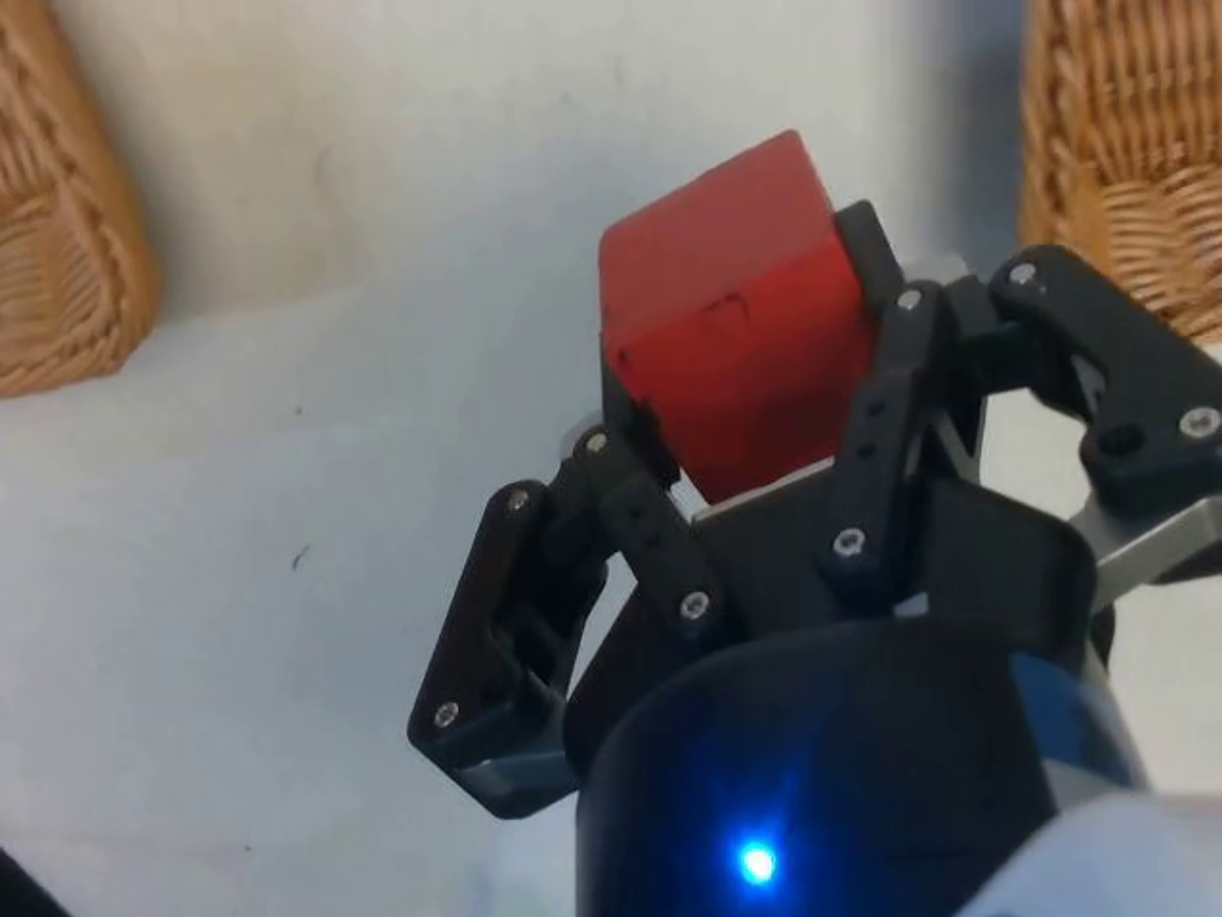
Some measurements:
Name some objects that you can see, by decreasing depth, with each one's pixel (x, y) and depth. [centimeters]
brown wicker basket: [1121, 104], 34.6 cm
brown wicker basket: [79, 277], 33.7 cm

